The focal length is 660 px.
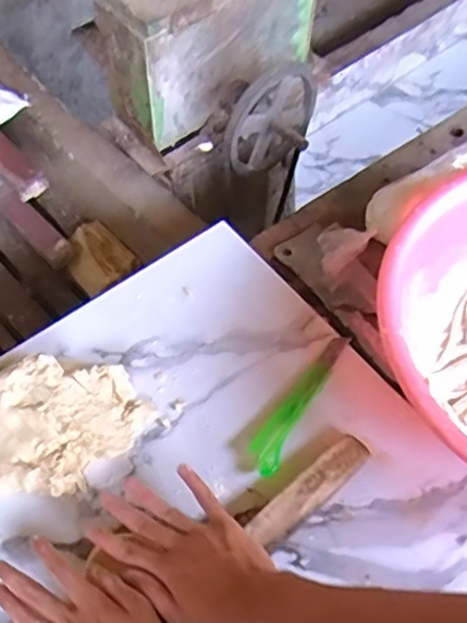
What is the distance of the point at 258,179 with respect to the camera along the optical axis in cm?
131.8

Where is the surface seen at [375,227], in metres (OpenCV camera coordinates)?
(0.169, -0.100, 0.809)

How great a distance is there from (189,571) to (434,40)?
222.9cm

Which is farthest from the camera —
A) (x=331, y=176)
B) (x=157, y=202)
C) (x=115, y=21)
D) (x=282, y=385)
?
(x=331, y=176)

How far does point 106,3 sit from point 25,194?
12.18 inches

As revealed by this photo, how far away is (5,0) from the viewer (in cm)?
161.6

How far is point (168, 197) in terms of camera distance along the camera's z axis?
115.9cm

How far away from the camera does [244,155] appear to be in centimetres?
119.3

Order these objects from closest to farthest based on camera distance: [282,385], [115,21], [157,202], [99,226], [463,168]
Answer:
[282,385], [463,168], [115,21], [157,202], [99,226]

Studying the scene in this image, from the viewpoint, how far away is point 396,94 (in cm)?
231.4

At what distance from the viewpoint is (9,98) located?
3.931ft

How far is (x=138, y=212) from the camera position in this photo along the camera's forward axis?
1133mm

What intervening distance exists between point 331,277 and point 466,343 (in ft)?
0.560

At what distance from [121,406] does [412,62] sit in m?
2.006

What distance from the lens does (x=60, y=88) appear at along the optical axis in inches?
71.84

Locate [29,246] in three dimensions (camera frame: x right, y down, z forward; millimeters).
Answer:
(-397, -126, 1295)

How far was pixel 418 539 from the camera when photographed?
0.626 metres

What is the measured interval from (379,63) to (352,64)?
0.391ft

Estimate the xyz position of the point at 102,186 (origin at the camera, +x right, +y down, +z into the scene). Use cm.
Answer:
(-22.9, -21.7, 117.4)

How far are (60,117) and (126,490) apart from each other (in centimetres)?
86.8

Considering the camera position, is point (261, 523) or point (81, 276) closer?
point (261, 523)

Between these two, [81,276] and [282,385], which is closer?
[282,385]

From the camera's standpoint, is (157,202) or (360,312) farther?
(157,202)
